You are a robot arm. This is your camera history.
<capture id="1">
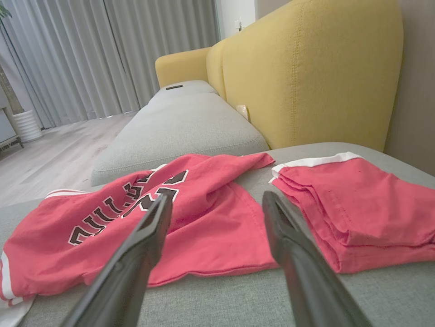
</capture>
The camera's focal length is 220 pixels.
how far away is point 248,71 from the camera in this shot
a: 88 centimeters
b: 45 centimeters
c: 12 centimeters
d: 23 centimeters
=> a
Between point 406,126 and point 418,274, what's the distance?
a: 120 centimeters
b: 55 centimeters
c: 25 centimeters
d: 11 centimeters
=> b
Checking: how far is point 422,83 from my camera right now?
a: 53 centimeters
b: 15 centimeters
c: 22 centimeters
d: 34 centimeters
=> a
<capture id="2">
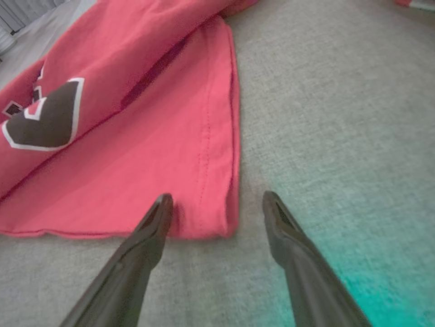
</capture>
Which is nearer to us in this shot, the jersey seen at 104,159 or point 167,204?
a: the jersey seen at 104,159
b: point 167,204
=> b
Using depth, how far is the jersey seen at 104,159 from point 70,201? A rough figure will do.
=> 3 centimeters
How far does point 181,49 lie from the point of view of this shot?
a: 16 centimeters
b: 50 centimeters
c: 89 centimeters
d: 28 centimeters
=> a
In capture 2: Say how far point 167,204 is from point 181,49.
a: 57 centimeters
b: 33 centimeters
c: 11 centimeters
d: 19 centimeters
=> c
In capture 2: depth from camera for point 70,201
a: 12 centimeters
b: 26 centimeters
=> a
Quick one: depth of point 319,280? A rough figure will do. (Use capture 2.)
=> 6 centimeters
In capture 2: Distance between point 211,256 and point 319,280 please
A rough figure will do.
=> 4 centimeters
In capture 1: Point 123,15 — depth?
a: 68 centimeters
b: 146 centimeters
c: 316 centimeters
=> c
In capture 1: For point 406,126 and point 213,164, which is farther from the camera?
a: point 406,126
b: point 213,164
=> a
